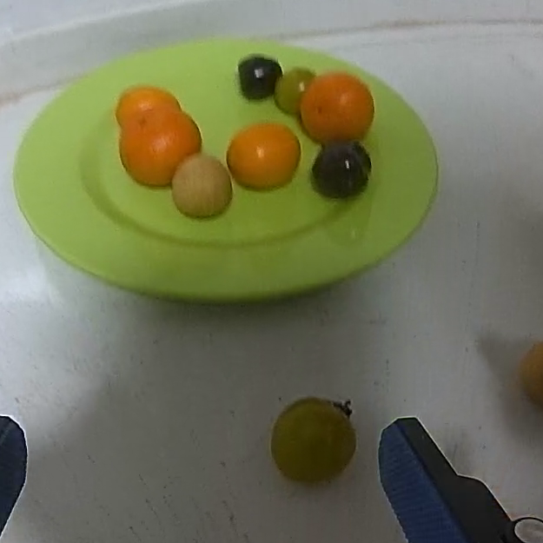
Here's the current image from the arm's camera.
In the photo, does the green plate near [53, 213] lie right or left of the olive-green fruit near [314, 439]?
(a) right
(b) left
(b) left
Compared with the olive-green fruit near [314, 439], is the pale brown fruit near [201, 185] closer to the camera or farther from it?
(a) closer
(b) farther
(b) farther
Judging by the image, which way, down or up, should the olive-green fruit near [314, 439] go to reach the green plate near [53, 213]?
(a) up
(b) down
(a) up
